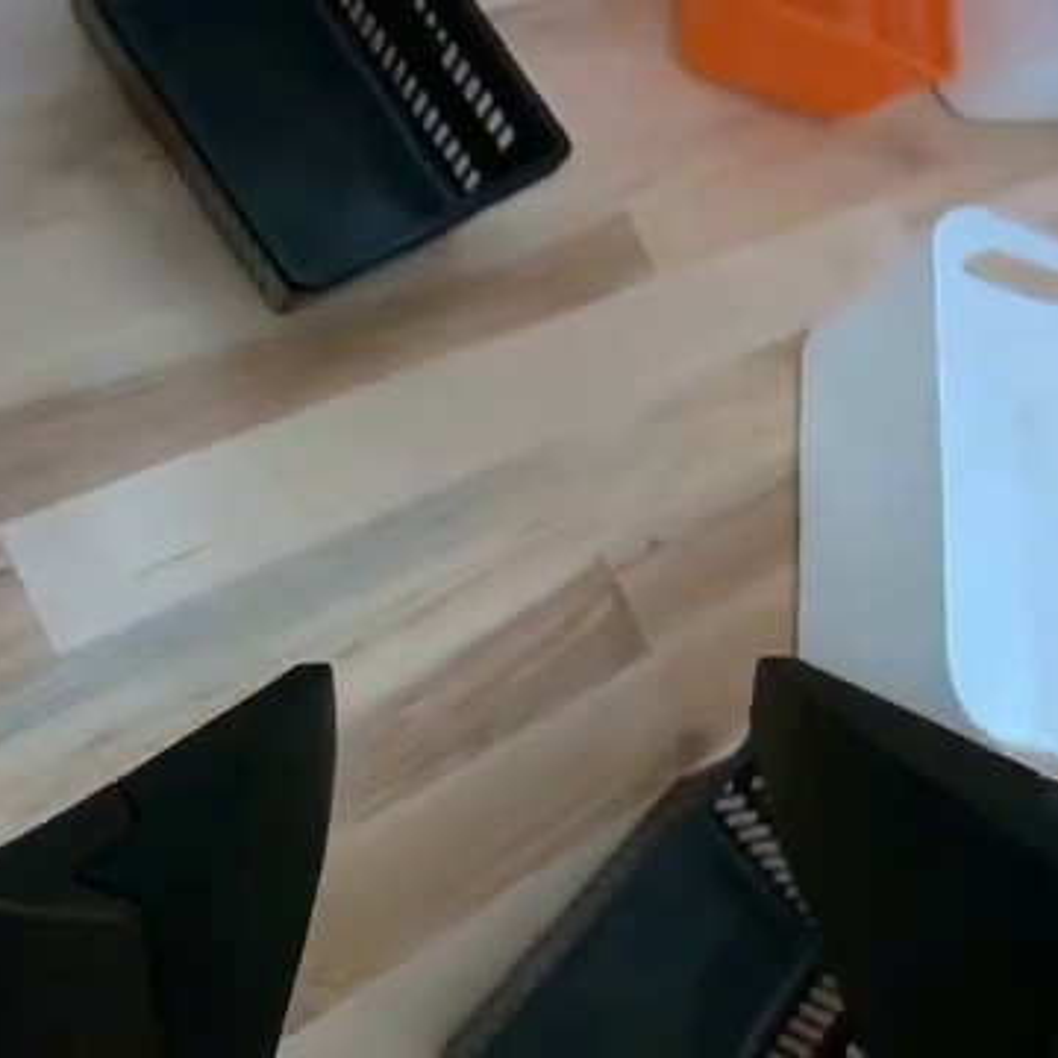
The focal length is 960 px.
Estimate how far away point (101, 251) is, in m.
0.316
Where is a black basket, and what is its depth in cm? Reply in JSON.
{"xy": [351, 121], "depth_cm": 35.5}
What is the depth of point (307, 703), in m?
0.092
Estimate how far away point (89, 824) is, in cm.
6.7
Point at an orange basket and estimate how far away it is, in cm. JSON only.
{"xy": [830, 57], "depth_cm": 40.0}
